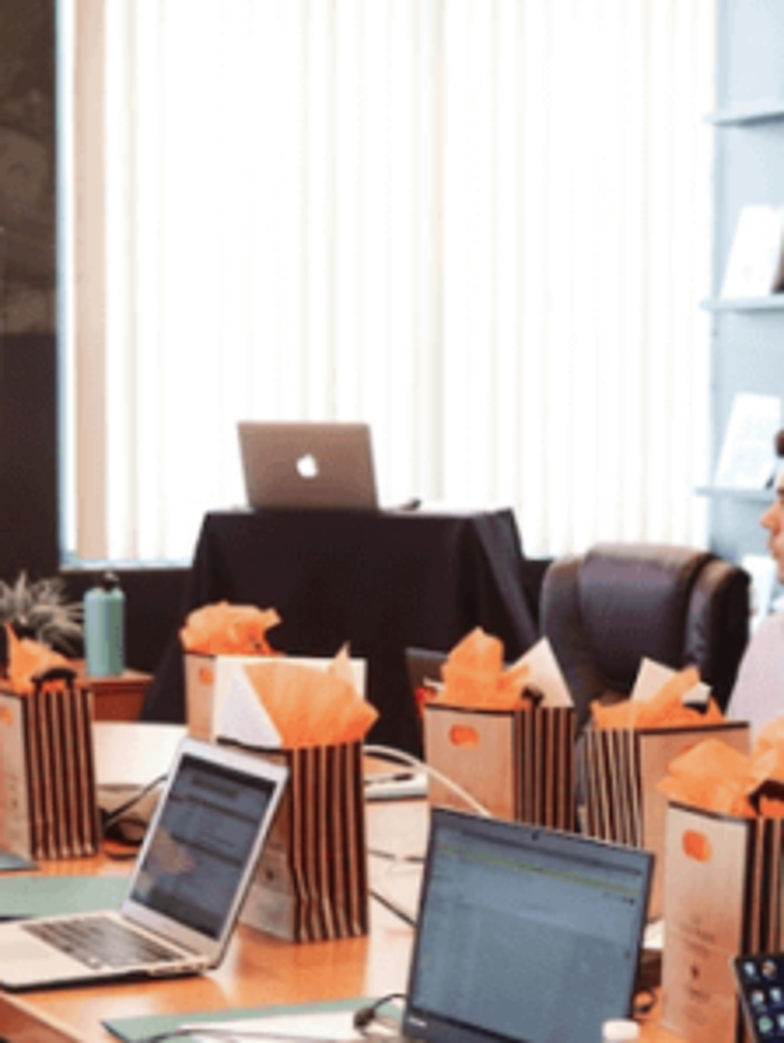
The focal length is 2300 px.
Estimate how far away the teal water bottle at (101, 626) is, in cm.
532.8
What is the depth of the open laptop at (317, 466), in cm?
552.0
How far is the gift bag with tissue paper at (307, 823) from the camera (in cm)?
257.0
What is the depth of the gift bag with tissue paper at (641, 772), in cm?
263.1
